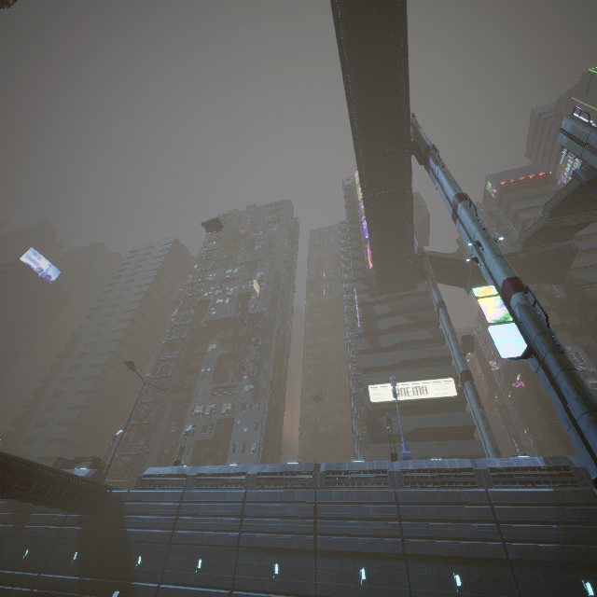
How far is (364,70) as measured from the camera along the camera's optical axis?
27.3m

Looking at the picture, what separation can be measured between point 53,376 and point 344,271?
66.8m

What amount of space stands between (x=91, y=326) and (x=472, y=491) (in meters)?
82.6

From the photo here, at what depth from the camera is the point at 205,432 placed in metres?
45.5

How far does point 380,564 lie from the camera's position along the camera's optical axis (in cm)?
1955

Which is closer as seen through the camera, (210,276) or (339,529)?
(339,529)

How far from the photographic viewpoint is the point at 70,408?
189 feet

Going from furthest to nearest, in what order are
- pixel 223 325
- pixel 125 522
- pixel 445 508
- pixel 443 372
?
pixel 223 325
pixel 443 372
pixel 125 522
pixel 445 508

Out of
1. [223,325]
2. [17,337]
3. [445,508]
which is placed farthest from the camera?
[17,337]

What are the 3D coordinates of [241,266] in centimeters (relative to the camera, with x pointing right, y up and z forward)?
(-1278, 717, 6650)

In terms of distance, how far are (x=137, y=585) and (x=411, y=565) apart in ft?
66.5

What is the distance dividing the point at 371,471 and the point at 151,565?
61.5ft

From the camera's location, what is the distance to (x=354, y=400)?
150ft

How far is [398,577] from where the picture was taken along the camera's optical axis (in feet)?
62.0

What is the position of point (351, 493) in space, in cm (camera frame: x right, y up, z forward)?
(396, -1469, 2244)

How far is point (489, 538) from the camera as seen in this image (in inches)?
737

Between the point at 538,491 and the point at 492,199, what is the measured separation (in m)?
55.3

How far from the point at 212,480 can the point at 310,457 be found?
132 feet

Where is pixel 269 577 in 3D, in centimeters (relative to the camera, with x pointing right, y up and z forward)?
(-205, -1945, 2078)

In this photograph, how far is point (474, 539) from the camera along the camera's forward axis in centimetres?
1894

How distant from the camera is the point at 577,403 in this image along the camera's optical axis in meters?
11.5

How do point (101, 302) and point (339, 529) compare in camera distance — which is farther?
point (101, 302)
